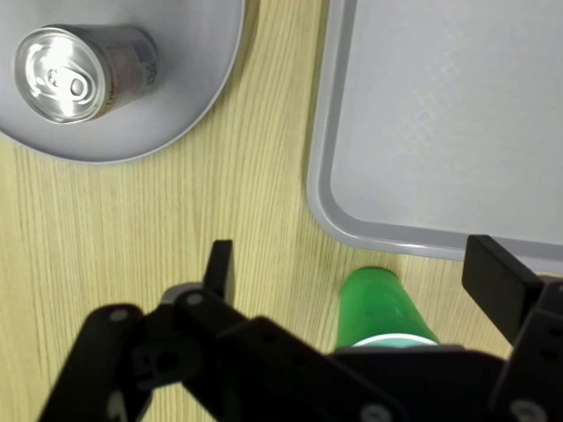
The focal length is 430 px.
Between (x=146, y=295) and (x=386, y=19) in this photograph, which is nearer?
(x=386, y=19)

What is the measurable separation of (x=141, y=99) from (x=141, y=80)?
0.175 ft

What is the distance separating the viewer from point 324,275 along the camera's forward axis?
40.3 centimetres

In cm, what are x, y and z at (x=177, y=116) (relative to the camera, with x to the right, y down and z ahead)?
(-8.4, -7.7, 34.4)

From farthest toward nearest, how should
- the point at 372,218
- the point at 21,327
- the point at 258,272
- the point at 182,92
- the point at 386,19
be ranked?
the point at 21,327
the point at 258,272
the point at 372,218
the point at 182,92
the point at 386,19

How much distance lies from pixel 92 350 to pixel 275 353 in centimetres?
4.0

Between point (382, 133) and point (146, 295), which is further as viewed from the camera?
point (146, 295)

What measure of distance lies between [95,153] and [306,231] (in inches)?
7.66

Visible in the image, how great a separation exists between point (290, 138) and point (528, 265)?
0.228 meters

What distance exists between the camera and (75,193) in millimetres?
386

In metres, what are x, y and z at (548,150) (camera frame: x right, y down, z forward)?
(0.210, -0.048, 0.344)

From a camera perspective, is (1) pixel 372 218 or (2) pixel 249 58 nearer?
(2) pixel 249 58

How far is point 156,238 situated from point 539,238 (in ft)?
1.110

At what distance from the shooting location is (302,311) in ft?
1.377

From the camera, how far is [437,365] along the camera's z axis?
0.294 ft

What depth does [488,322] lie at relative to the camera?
0.411 meters

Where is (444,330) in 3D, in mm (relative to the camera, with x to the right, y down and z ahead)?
(156, 115, 417)

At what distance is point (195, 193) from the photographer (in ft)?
1.244

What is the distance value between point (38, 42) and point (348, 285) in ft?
0.967

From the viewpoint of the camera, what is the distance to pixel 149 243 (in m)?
0.401

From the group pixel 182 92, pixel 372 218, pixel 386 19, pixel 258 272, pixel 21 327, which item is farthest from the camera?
pixel 21 327

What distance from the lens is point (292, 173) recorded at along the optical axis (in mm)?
367

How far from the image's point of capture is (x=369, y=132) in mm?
347
